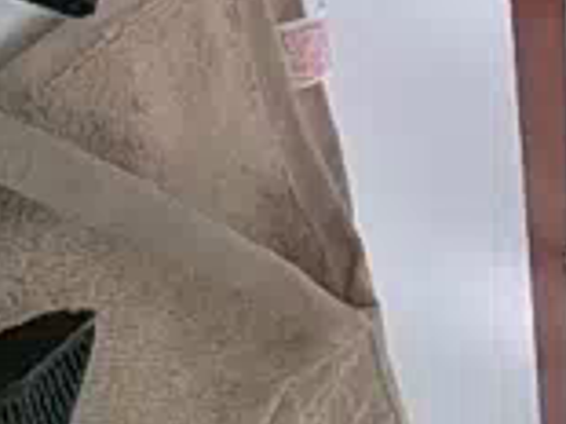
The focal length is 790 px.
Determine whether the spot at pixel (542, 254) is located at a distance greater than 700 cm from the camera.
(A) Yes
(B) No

(B) No

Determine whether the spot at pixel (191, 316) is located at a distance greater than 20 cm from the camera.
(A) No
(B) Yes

(B) Yes

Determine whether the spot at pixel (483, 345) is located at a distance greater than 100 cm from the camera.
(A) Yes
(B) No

(B) No

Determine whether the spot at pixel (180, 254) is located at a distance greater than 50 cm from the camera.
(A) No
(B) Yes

(A) No

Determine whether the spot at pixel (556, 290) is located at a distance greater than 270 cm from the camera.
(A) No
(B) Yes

(B) Yes

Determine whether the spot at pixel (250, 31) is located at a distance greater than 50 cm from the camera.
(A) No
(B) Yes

(A) No

